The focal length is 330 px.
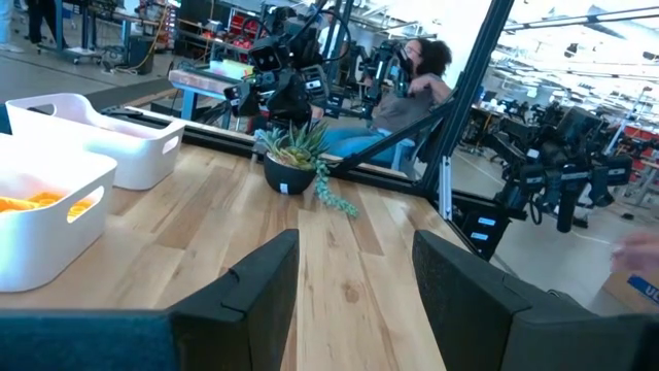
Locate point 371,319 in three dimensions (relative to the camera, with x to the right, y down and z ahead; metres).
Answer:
(0.043, 0.143, 0.364)

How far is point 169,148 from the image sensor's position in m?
0.515

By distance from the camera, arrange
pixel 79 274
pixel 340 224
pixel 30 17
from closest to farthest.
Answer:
pixel 79 274
pixel 340 224
pixel 30 17

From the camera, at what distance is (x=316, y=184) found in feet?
2.049

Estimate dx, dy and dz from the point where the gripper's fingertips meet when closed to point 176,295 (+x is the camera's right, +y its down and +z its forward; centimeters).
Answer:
(-16.0, 8.3, 21.0)

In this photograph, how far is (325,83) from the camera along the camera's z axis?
551 millimetres

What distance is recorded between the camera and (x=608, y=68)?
377.3 cm

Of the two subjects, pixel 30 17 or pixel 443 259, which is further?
pixel 30 17

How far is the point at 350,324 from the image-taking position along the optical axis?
34.8 cm

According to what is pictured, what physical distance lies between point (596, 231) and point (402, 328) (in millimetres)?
4885

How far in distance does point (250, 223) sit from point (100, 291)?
211 millimetres

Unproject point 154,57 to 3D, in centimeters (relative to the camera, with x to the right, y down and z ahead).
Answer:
(-259.8, -193.4, 486.4)

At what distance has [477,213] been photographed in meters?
0.843

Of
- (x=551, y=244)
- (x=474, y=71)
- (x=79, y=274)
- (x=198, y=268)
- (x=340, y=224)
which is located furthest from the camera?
(x=551, y=244)

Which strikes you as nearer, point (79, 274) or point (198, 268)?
point (79, 274)

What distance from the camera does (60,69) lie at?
13.776ft

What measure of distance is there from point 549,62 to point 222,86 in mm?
3996

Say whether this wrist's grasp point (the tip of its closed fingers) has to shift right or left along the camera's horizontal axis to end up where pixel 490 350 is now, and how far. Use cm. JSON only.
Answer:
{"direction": "right", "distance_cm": 2.2}

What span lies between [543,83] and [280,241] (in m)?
4.856

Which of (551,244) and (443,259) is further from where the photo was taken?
(551,244)

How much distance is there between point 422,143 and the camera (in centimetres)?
78.0

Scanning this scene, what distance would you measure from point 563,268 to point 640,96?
7.770 feet

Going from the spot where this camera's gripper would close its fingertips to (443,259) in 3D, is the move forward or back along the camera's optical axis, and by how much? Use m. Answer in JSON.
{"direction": "back", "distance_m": 0.024}

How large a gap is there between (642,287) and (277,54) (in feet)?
11.416

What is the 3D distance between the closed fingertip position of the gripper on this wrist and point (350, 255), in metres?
0.374

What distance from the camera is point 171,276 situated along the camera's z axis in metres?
0.341

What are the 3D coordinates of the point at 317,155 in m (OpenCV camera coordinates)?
(-0.027, -0.064, 0.632)
